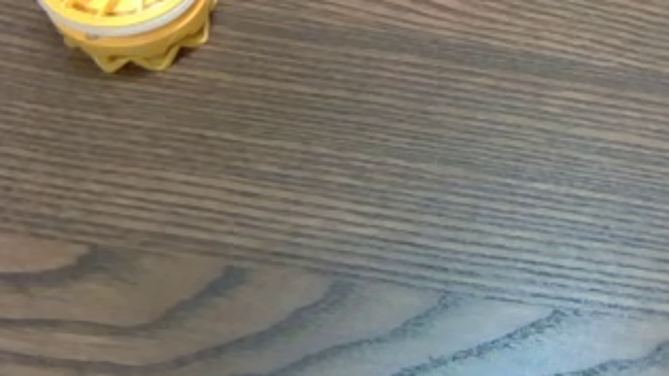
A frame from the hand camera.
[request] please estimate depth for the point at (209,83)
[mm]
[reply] 229 mm, roughly.
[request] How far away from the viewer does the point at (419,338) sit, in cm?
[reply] Around 19.0 cm.
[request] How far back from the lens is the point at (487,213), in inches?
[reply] Maybe 8.1 in.
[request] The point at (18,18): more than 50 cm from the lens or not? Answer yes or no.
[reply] No
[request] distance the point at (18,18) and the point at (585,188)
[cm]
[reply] approx 19.2 cm
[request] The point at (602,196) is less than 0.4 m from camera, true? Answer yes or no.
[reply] Yes
